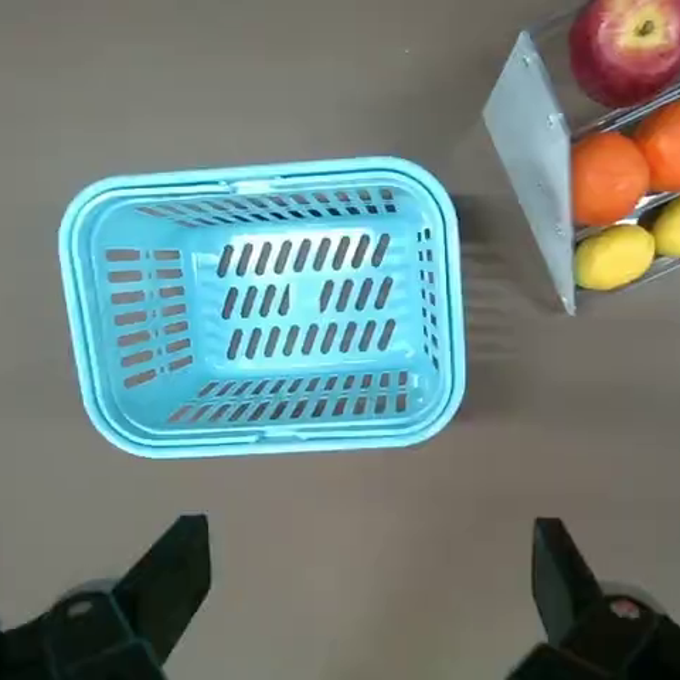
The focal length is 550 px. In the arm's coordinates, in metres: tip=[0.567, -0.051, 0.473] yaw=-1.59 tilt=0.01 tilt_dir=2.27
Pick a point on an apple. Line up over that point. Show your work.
Apple: at (632, 46)
Where the gripper would land: (407, 336)
Offset right in the picture: about 0.146 m
Offset up in the picture: about 0.209 m
Picture right, in the arm's axes = (cos(yaw), sin(yaw)) = (cos(-1.59), sin(-1.59)) = (-0.019, -1.000)
Picture up, in the arm's axes = (-sin(yaw), cos(yaw)) = (1.000, -0.019)
Move = offset right * picture right + offset up * picture up = 0.146 * (-0.019, -1.000) + 0.209 * (1.000, -0.019) = (0.206, -0.150) m
New position = tip + move = (0.567, -0.051) + (0.206, -0.150) = (0.773, -0.201) m
Length of the move = sqrt(0.206^2 + (-0.150)^2) = 0.255 m
Lined up to begin with (within 0.02 m)? 0.255 >= 0.02, so no
